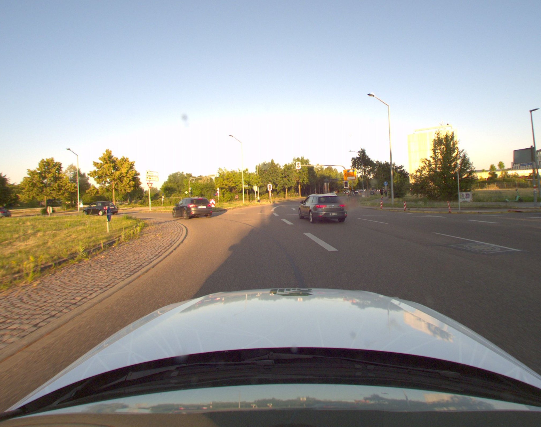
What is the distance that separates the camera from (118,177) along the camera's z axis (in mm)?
45142

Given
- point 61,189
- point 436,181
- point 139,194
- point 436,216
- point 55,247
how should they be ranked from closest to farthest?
1. point 55,247
2. point 436,216
3. point 436,181
4. point 61,189
5. point 139,194

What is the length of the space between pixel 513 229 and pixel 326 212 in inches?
265

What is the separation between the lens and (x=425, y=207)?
65.5ft

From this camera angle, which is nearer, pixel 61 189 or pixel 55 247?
pixel 55 247

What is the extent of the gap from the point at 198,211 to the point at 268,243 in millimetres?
10531

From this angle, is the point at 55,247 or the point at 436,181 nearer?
the point at 55,247

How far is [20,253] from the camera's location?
22.1 ft

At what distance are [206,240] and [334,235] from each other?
14.0ft

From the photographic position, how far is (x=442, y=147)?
26189mm

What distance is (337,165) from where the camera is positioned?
1385 inches

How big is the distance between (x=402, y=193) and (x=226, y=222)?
3001cm

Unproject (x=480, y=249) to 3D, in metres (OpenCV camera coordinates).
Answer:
(5.05, 0.84, 5.97)

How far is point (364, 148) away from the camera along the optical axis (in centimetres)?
5614

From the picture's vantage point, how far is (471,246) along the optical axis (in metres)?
6.24

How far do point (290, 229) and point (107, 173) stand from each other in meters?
44.0

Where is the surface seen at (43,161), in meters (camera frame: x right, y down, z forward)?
(-36.44, -8.45, 43.72)

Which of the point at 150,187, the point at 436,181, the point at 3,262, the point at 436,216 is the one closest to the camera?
the point at 3,262

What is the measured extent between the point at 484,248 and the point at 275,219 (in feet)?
35.0

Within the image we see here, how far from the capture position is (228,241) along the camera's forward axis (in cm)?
851

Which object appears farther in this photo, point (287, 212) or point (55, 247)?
point (287, 212)

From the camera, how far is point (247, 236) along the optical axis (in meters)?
9.51

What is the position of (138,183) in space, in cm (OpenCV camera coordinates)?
(-2406, -569, 4908)
